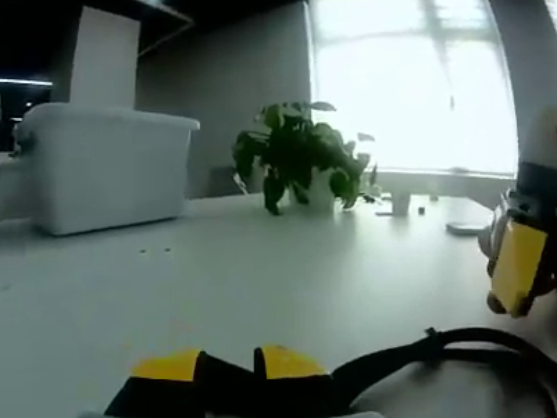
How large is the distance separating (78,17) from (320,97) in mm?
2507

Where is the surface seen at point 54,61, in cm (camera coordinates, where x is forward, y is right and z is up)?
(220.4, -237.1, 165.2)

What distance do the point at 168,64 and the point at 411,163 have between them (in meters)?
3.191

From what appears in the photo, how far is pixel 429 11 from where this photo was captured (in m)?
1.802

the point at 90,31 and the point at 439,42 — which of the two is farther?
the point at 90,31

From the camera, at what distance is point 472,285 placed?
10.34 inches

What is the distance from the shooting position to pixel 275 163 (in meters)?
0.822

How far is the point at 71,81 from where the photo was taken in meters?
1.961

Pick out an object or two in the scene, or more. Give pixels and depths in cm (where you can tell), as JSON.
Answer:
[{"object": "black data cable", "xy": [472, 356]}, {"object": "potted plant", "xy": [304, 152], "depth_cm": 79.6}, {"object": "white desk", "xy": [56, 313], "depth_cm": 17.6}]

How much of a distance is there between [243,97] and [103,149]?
254.5 centimetres

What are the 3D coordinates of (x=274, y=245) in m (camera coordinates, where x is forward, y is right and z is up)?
(0.454, -0.006, -0.056)

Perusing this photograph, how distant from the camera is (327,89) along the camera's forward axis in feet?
7.825

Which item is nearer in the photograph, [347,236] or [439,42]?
[347,236]

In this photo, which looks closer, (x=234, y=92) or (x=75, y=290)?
(x=75, y=290)

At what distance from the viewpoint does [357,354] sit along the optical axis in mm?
164

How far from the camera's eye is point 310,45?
2.393 metres

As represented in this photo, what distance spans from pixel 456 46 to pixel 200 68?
273.4cm

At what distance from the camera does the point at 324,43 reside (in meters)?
2.348
